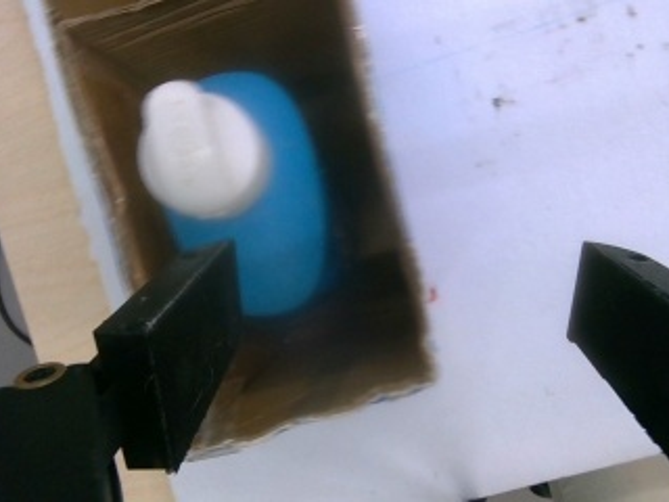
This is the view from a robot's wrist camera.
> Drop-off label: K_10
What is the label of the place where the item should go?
K_10
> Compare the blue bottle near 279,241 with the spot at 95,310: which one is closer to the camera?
the blue bottle near 279,241
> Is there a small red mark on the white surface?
Yes
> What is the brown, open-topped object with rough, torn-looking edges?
A cardboard box
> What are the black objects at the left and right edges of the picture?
Gripper jaws
